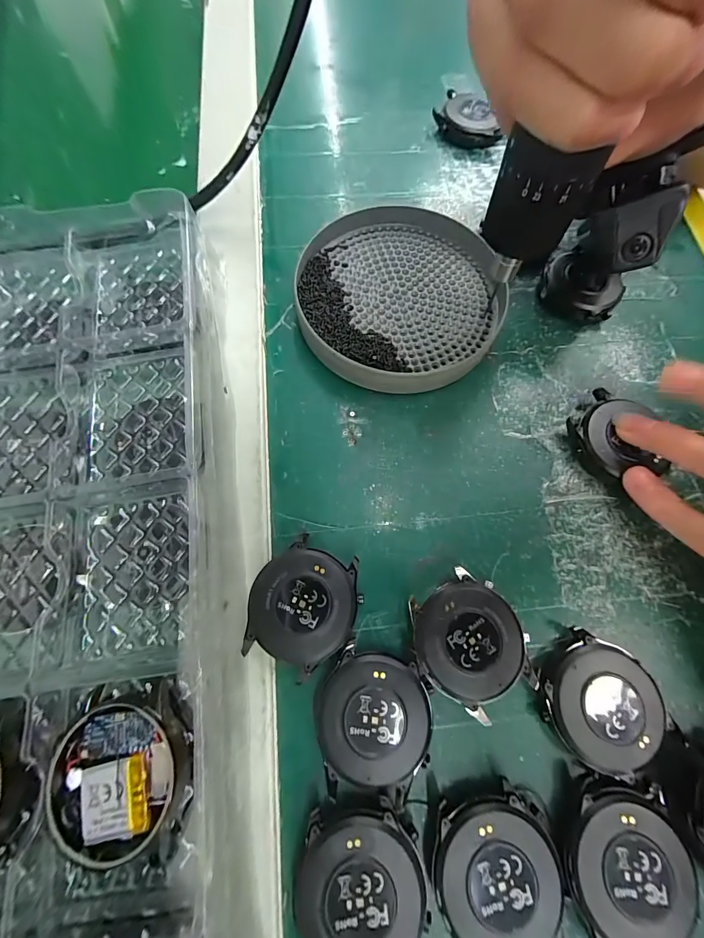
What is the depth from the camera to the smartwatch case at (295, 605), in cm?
15.1
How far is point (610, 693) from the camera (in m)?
0.138
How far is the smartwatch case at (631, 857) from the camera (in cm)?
12.7
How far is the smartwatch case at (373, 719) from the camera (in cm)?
13.8
